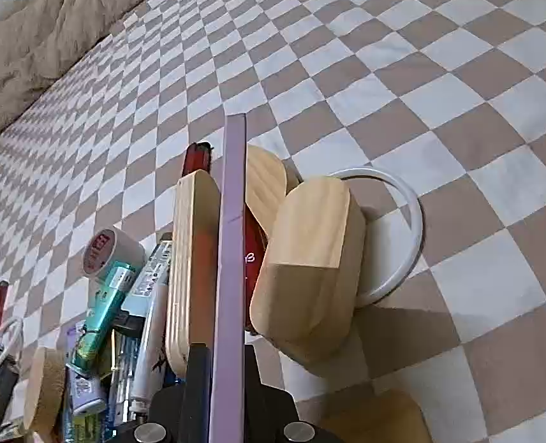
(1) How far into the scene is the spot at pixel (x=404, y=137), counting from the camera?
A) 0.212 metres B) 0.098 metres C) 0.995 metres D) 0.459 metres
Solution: A)
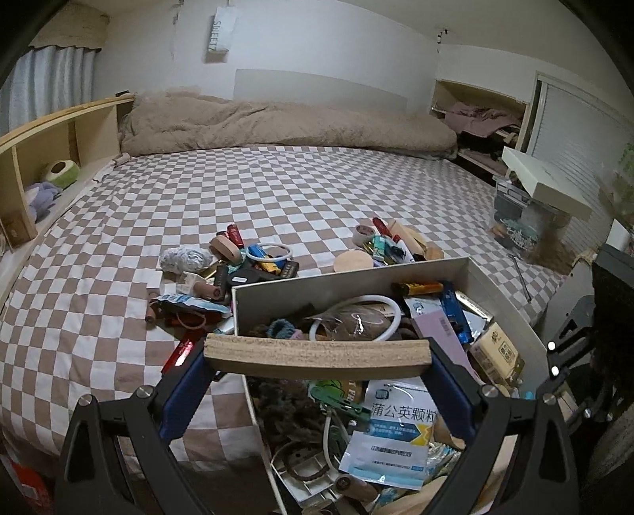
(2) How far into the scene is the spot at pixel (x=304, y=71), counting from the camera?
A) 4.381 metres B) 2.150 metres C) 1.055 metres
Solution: C)
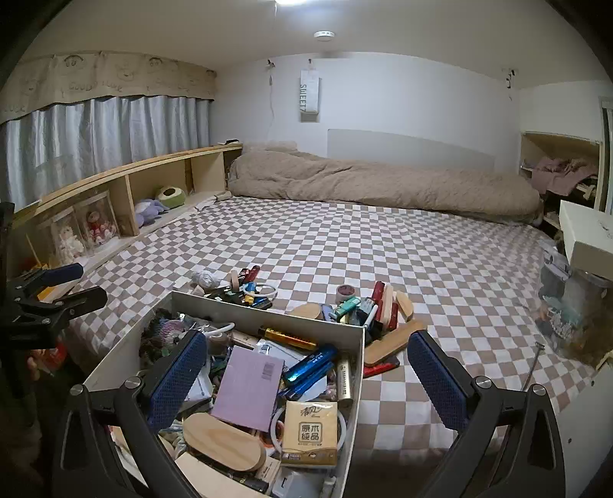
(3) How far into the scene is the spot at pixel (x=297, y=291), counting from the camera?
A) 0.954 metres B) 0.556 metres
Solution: B)
